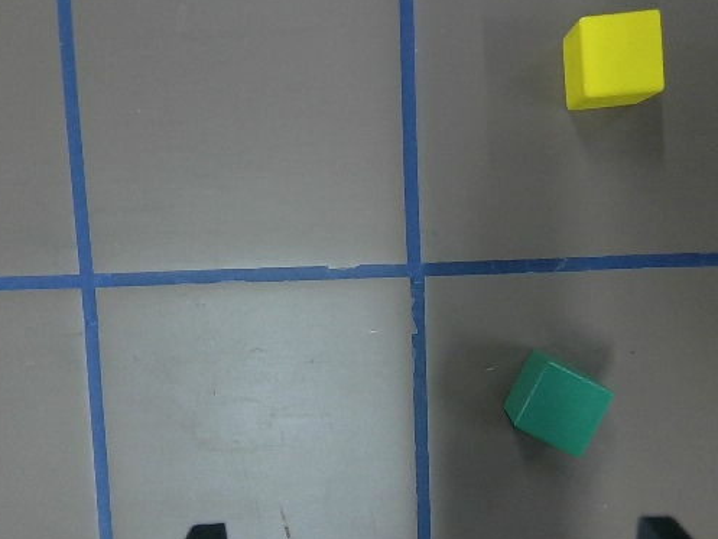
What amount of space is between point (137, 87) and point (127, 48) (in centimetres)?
2.7

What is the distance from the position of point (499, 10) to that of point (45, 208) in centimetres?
34.8

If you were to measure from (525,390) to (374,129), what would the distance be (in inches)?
8.17

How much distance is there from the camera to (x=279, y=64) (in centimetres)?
47.3

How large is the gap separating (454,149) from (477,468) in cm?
23.2

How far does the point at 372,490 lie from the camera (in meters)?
0.49

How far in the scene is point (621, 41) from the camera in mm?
414

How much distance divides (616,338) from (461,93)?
0.675 feet

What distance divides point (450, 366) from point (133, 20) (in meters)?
0.33

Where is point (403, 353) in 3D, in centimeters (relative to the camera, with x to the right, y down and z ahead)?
(3.2, 6.1, 48.2)

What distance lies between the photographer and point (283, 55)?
0.47 m

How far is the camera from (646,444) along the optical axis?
18.83 inches

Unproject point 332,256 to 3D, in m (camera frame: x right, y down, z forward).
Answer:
(-0.019, -0.009, 0.480)

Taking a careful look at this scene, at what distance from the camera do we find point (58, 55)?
0.48 meters

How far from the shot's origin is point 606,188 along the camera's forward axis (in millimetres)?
468

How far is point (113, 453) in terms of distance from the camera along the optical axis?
0.50 metres

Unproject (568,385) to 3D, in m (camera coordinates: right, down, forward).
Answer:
(0.135, 0.075, 0.427)

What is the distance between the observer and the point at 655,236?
0.47 meters
